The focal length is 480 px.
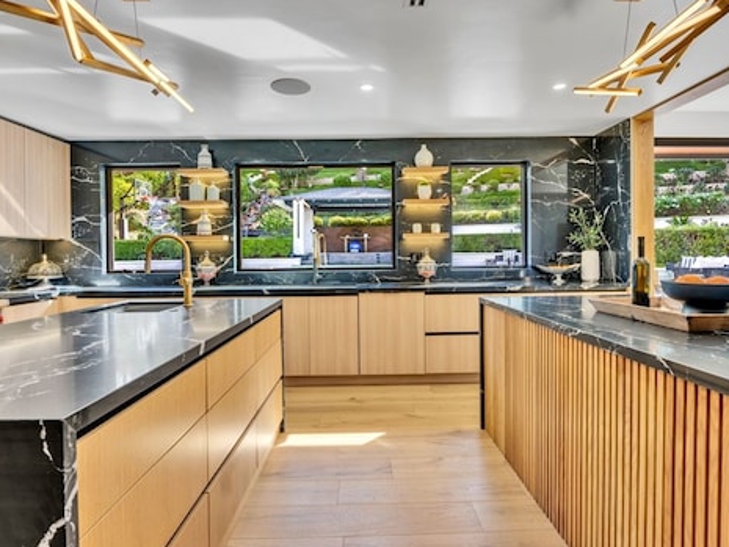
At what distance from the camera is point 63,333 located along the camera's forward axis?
1.84m

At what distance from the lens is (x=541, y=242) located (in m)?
4.98

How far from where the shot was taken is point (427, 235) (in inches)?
194

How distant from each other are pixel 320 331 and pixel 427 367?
1.02 m

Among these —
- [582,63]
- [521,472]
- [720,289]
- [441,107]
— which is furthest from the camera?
[441,107]

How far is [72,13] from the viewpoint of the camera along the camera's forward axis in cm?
173

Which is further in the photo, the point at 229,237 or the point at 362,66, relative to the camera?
the point at 229,237

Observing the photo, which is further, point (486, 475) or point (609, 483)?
point (486, 475)

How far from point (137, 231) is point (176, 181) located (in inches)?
26.3

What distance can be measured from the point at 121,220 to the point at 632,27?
477cm

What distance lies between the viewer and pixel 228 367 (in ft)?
6.65

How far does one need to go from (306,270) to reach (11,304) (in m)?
2.47

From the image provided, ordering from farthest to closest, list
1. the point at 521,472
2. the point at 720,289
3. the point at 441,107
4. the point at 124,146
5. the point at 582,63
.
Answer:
the point at 124,146 > the point at 441,107 > the point at 582,63 > the point at 521,472 > the point at 720,289

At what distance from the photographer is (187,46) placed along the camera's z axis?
2638 mm

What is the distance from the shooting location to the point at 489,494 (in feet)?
7.64

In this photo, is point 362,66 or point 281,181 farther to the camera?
point 281,181

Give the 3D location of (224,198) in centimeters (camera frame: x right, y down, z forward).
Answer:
(-143, -78, 495)

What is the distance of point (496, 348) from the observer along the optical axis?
2.90 meters

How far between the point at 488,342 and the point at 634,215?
7.22 ft

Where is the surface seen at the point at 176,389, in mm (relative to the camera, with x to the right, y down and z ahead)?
(-557, 342, 1454)

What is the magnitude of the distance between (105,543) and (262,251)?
4.15m

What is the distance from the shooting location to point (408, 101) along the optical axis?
143 inches

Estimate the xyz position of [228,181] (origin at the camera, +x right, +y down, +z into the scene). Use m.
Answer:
(-1.39, -0.95, 4.95)
